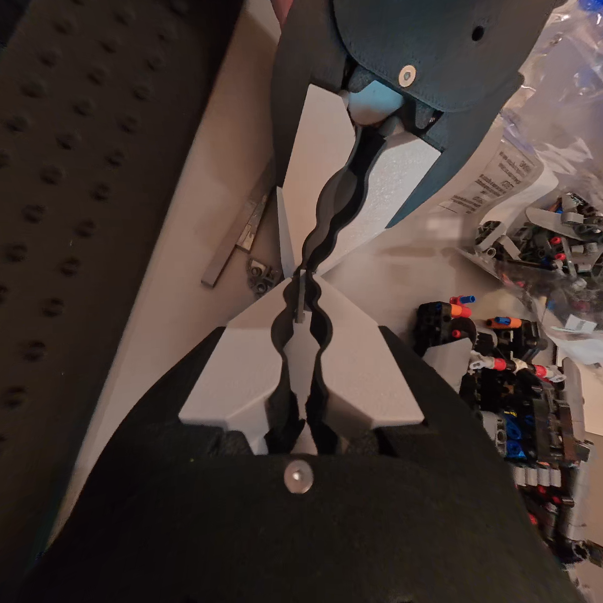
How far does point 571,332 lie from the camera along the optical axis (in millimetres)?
166

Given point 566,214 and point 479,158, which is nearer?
point 479,158

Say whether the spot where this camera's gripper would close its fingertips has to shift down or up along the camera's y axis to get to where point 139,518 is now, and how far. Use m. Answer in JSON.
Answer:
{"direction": "down", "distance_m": 0.052}

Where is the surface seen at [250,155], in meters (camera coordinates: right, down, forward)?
(-0.036, -0.104, 0.180)

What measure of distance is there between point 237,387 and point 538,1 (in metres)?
0.151

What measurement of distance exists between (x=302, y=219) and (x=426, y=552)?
0.124 m

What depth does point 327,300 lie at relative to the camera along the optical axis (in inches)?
4.30

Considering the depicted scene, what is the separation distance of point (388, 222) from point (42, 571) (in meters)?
0.154

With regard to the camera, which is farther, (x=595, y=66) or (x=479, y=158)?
(x=595, y=66)

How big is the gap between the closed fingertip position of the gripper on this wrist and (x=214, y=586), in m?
0.129

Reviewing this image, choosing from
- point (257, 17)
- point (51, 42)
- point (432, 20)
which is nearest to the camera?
point (432, 20)

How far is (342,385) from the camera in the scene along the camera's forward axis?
7.2cm

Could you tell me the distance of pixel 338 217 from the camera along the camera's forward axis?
142mm

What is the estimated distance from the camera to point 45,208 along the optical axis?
130 mm

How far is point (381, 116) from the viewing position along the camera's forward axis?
12.0 cm

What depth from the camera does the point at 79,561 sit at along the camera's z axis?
39mm

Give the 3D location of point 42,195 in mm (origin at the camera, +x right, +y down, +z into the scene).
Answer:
(-133, -55, 130)

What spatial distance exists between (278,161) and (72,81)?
13.4cm

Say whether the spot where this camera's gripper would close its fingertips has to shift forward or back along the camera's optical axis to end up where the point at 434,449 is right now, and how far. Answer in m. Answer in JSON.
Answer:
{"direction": "back", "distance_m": 0.095}

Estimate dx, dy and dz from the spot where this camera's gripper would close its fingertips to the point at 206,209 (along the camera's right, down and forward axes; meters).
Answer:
(-0.064, -0.047, 0.016)

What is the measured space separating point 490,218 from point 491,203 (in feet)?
0.054

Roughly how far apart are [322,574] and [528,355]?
0.167m

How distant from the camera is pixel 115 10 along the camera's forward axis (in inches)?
5.91

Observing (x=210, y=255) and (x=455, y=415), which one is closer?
(x=455, y=415)

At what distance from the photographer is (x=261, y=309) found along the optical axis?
0.337ft

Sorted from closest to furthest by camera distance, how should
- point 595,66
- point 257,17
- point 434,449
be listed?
1. point 434,449
2. point 257,17
3. point 595,66

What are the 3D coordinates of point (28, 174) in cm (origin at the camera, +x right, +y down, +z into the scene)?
(-14.0, -6.5, 13.0)
